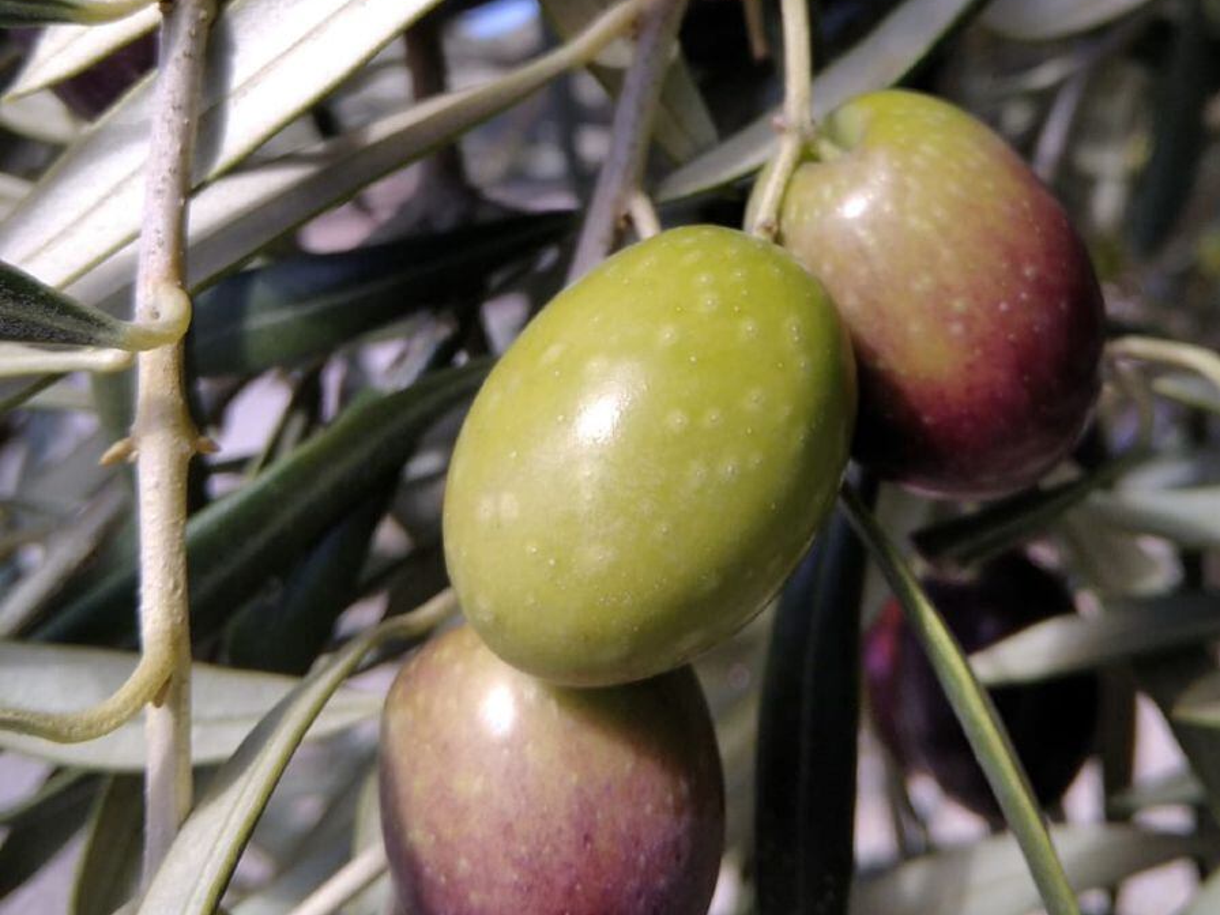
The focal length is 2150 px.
The camera is separated from the olive fruit cluster at (x=703, y=533) by 10.1 centimeters.
The distance from the camera to the partially ripe olive at (x=648, y=458) is 10.2 centimeters.
Going straight from the spot at (x=629, y=464) to the olive fruit cluster at (x=703, y=533) covers 0.5 centimeters.
